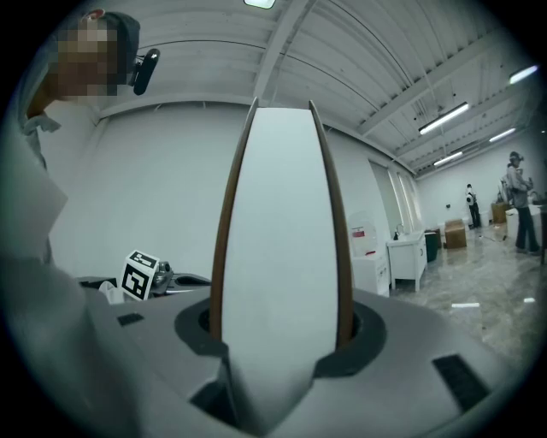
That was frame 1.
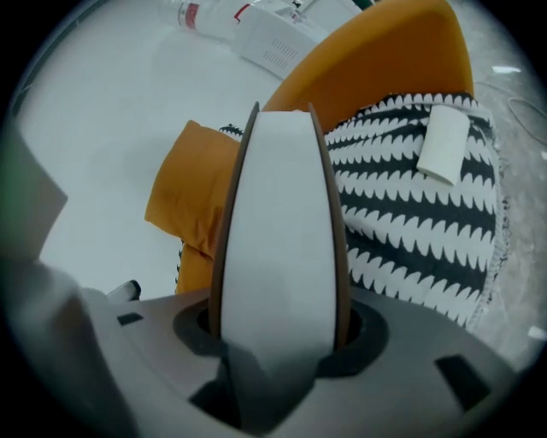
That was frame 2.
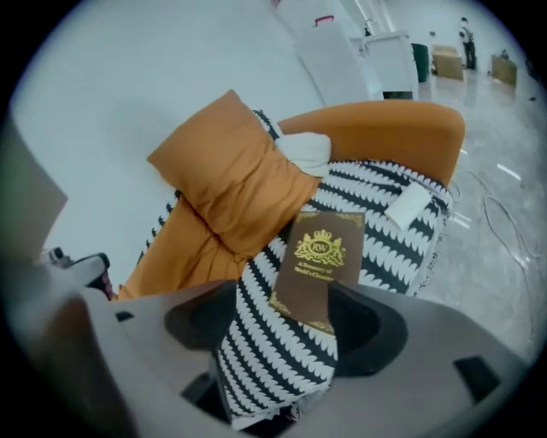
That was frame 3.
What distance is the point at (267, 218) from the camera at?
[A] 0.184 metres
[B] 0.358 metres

B

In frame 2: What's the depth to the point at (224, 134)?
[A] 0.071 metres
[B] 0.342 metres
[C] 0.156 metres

B

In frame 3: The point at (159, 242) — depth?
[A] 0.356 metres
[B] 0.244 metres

A

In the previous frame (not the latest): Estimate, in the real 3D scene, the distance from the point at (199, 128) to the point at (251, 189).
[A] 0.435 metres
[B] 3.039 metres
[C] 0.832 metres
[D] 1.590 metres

A

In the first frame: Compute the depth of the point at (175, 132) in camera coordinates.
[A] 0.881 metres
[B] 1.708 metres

A

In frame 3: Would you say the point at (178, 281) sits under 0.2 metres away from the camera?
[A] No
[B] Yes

A

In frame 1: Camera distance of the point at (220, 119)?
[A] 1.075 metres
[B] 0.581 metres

A

